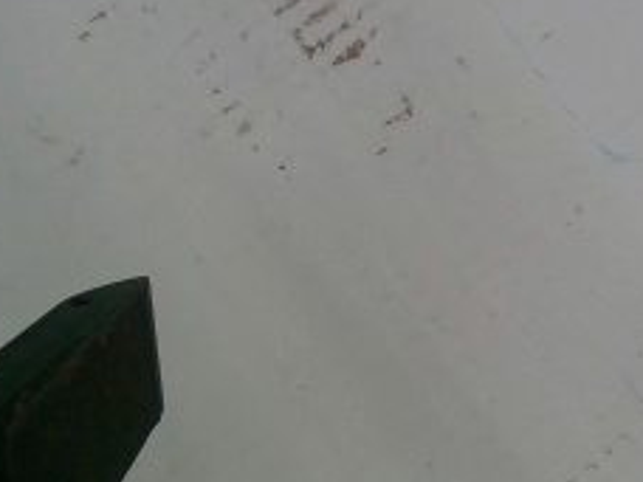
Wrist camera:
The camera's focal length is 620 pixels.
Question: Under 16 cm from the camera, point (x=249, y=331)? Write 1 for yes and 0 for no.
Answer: 0

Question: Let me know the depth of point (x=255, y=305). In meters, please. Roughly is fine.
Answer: 0.25 m.

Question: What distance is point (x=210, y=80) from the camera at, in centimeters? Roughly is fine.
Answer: 26 cm.

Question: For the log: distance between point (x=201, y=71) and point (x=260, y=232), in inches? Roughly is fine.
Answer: 3 in.

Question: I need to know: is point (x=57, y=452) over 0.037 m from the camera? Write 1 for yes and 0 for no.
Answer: 1

